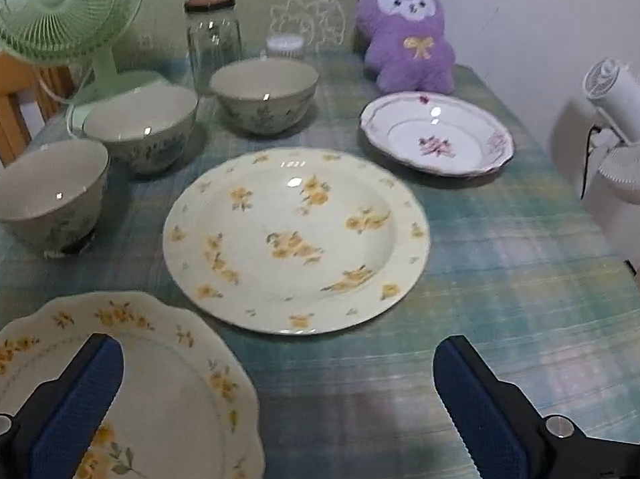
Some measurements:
**is the large yellow-flowered plate at column 281, row 239 too wide for a gripper opening of 9 cm?
Options: No | Yes**
Yes

**left or right: which way does the small pink-flowered plate at column 434, row 133 go to reach the large yellow-flowered plate at column 281, row 239?
Options: left | right**
left

**In the photo, does the large yellow-flowered plate at column 281, row 239 lie right or left of the purple plush toy at column 400, row 16?
Options: right | left**
left

**With respect to the purple plush toy at column 400, row 16, where is the large yellow-flowered plate at column 281, row 239 in depth from the camera: farther or closer?
Options: farther | closer**
closer

**in the picture, is the small pink-flowered plate at column 434, row 133 down or up relative to the large yellow-flowered plate at column 281, row 239?
Options: down | up**
up

**Looking at the picture, is the small pink-flowered plate at column 434, row 133 down or up from the purple plush toy at column 400, row 16? Just say which.
Options: up | down**
down

